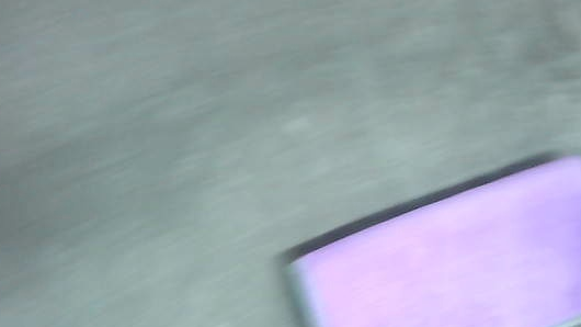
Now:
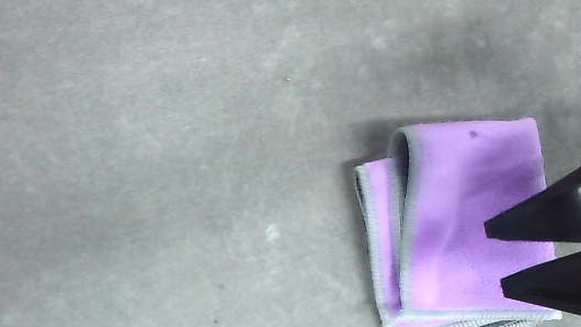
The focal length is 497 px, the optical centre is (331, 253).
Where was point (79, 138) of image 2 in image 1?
[5, 281]
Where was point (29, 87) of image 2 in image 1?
out of view
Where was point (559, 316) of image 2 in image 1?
out of view
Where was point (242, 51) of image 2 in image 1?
[160, 157]
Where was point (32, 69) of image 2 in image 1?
out of view
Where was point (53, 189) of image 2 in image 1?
out of view
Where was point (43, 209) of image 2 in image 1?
out of view
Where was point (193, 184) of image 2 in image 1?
[130, 304]
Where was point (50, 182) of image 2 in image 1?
out of view
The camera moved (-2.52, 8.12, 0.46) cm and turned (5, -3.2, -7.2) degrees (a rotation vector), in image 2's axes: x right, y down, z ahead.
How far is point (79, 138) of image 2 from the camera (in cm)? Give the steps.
Same point in image 1: (5, 281)
Lens distortion: small
Without the rotation = (5, 281) rotated by (-5, 3.2, 7.2) degrees = (38, 285)
Shift in y = 285 − 138 = 147 px
Pixels from centre = 285 − 253 = 32 px
Depth = (focal length × move down − pixels from centre × move ahead) ÷ shift = (497 × 8.12 − 32 × 0.46) ÷ 147 = (4035.64 − 14.72) ÷ 147 = 4020.92 ÷ 147 = 27.4 cm
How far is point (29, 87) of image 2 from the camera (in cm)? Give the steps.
Same point in image 1: out of view, so can't triangulate
Estimated depth ≈ 27.3 cm
